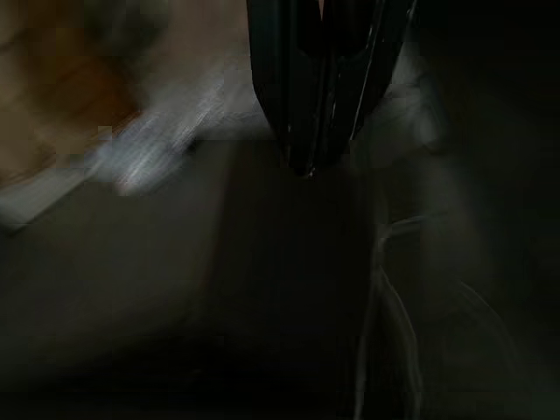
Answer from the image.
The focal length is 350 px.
Question: Which is at less depth: the spot at column 82, row 200 or the spot at column 138, row 144?
Answer: Comparing the spot at column 82, row 200 with the spot at column 138, row 144, the nearer to the camera is the spot at column 138, row 144.

Question: Depth of the spot at column 303, row 69 from the viewer?
Answer: The distance from the camera to the spot at column 303, row 69 is 0.070 m.

Question: Camera-to-spot at column 209, row 309 range?
Answer: The spot at column 209, row 309 has a depth from the camera of 0.371 m.

